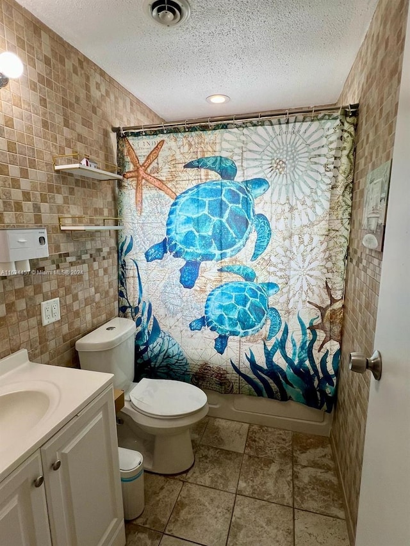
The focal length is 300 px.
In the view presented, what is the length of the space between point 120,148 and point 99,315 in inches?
44.0

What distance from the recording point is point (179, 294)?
2041mm

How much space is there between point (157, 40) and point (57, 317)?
5.04 feet

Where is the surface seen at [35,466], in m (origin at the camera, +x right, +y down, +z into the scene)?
(-0.50, 0.57, 0.87)

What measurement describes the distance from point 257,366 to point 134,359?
2.77 ft

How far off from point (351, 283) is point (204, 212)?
38.2 inches

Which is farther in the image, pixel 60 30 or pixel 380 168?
pixel 60 30

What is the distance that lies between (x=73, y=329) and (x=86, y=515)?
2.92 feet

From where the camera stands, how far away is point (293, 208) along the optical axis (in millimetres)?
1776

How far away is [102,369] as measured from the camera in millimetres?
1698

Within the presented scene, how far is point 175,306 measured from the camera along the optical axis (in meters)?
2.07

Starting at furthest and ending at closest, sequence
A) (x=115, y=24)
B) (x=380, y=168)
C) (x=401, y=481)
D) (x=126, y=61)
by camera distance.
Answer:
(x=126, y=61) > (x=115, y=24) > (x=380, y=168) > (x=401, y=481)

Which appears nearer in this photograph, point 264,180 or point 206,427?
point 264,180

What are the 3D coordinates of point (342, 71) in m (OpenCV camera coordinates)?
(0.87, -1.28, 1.87)

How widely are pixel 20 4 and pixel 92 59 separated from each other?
46cm

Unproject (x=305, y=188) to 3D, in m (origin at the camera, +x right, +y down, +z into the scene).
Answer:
(0.59, -0.50, 1.74)

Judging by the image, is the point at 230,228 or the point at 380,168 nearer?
the point at 380,168

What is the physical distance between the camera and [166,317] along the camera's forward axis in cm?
210

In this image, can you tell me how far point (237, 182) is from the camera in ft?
5.99

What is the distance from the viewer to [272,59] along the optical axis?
1.72 m

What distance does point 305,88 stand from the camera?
212 centimetres

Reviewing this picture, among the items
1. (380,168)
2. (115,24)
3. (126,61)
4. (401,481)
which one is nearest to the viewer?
(401,481)

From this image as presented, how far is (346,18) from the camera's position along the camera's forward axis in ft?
4.57
